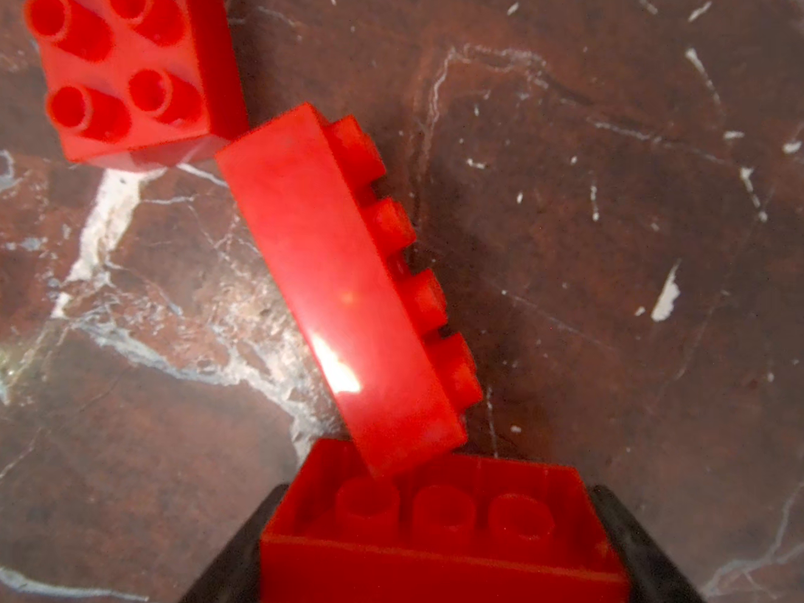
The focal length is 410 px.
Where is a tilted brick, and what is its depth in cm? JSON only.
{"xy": [347, 293], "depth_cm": 7.3}
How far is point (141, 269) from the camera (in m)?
0.106
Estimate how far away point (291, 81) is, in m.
0.100
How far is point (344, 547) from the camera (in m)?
0.066
